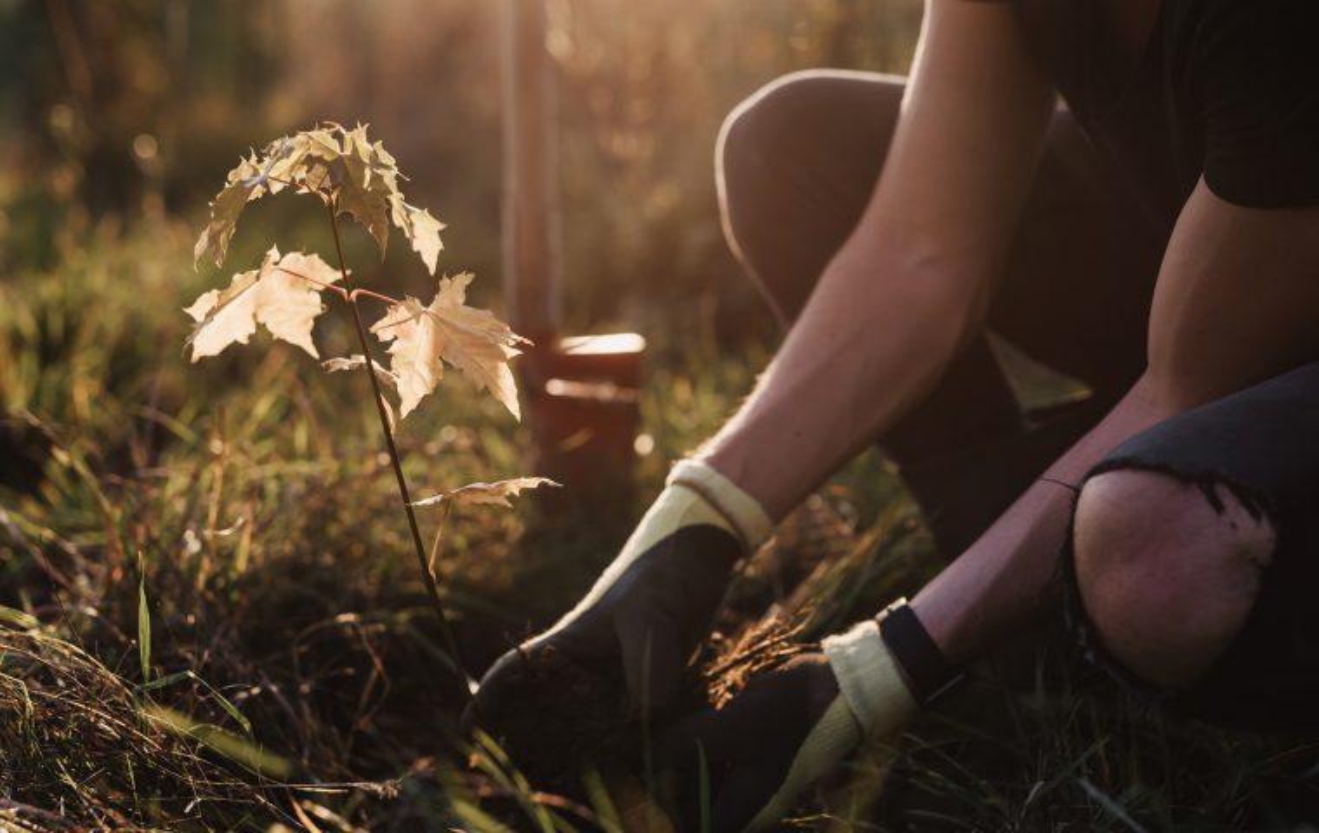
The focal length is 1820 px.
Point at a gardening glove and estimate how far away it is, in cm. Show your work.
Location: (644, 599)
Opposite edges: (467, 724), (752, 498)
Size in pixels = √((752 - 467)² + (724 - 498)²) = 364 px
Actual size ≈ 24.5 cm
Distance = focal length · actual size / size in pixels = 1820 · 24.5 / 364 = 122.5 cm
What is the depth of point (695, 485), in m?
1.283
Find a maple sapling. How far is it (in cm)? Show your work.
Location: (400, 327)
Opposite edges: (264, 150), (467, 691)
Size in pixels = √((467 - 264)² + (691 - 150)²) = 578 px
Actual size ≈ 32.4 cm
Distance = focal length · actual size / size in pixels = 1820 · 32.4 / 578 = 102.0 cm
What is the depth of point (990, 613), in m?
1.164
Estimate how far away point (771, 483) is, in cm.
130.2
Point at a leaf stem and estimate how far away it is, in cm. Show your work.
Location: (400, 472)
Opposite edges: (327, 205), (465, 698)
Size in pixels = √((465 - 327)² + (698 - 205)²) = 512 px
Actual size ≈ 30.8 cm
Distance = focal length · actual size / size in pixels = 1820 · 30.8 / 512 = 109.5 cm
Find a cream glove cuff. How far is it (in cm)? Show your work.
Location: (870, 679)
Opposite edges: (846, 632), (894, 729)
Size in pixels = √((894 - 846)² + (729 - 632)²) = 108 px
Actual size ≈ 6.9 cm
Distance = focal length · actual size / size in pixels = 1820 · 6.9 / 108 = 116.3 cm
